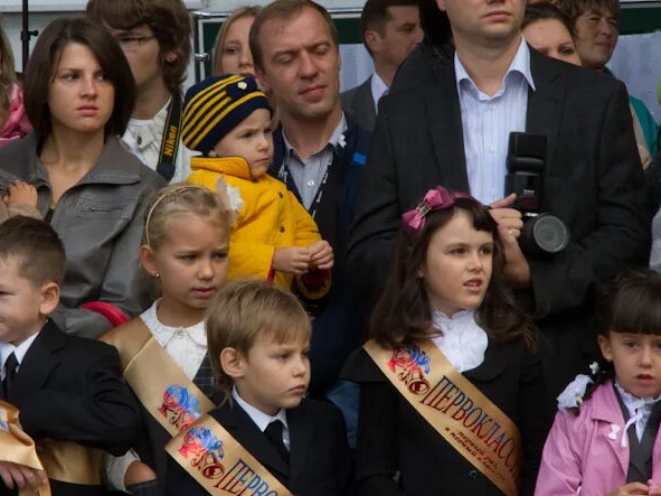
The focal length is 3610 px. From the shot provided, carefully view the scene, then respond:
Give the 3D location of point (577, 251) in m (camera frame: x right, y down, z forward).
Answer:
(0.68, 0.01, 9.91)

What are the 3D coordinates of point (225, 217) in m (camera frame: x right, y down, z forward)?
(-0.29, -0.08, 10.07)

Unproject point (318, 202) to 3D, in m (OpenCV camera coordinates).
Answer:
(-0.04, -0.14, 11.27)

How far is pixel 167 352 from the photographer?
9871 mm

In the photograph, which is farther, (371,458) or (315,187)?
(315,187)

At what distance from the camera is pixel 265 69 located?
11760mm

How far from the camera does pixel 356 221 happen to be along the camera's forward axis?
10.3 m

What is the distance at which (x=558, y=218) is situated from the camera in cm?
985

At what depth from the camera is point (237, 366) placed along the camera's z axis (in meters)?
9.37

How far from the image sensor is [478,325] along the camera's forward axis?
968cm

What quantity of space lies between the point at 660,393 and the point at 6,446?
5.60 feet

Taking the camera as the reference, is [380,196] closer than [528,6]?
Yes

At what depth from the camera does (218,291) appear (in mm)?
9833

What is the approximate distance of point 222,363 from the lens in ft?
30.9

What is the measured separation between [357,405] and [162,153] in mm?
1864

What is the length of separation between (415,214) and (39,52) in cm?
198

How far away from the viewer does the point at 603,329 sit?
9627 millimetres

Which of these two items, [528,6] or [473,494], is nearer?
[473,494]

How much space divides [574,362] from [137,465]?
4.15ft

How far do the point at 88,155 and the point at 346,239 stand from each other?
2.76ft

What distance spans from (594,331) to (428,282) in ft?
1.93
